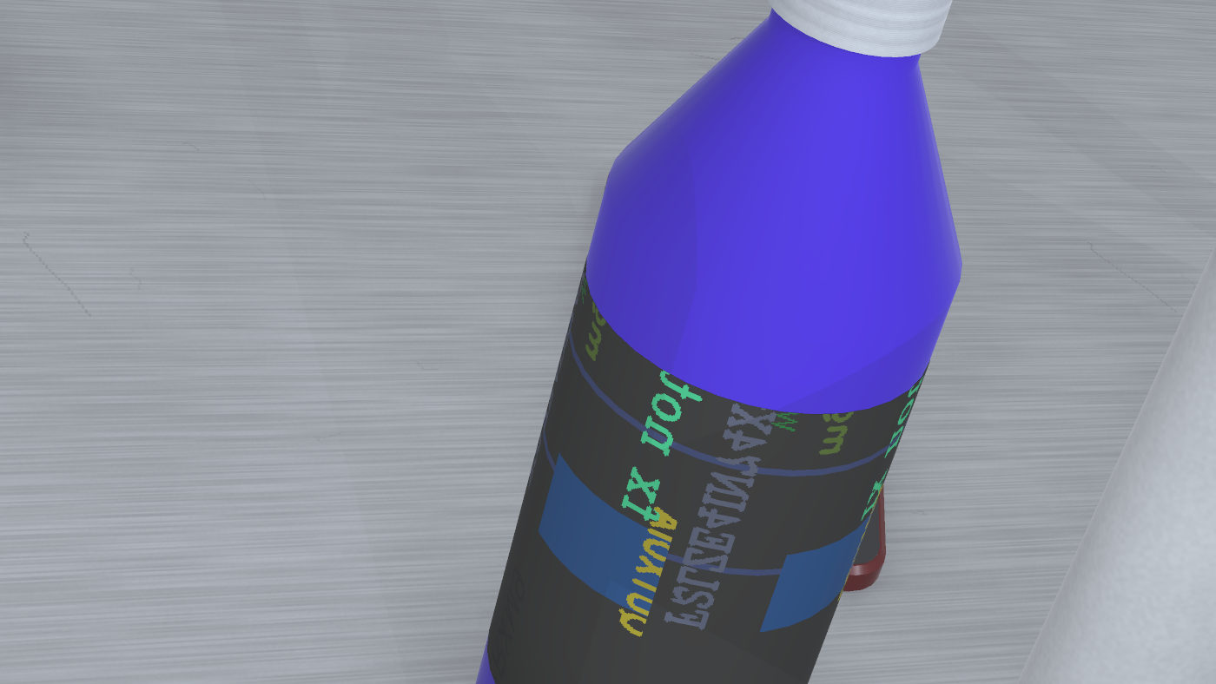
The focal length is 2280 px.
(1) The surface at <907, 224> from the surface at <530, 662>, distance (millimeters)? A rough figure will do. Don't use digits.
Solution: One hundred nineteen millimetres
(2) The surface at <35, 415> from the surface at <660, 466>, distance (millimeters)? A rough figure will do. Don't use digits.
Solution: One hundred seventy-seven millimetres
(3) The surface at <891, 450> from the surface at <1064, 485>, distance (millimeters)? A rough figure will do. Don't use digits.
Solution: One hundred seventy-seven millimetres
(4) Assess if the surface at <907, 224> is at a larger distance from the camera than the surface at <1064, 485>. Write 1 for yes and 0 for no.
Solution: 0
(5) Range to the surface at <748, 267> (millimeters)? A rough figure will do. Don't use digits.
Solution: Three hundred seventy-four millimetres
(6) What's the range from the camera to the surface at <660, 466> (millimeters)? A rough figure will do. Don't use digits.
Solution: Three hundred ninety-six millimetres
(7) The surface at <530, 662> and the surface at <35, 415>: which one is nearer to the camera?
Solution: The surface at <530, 662>
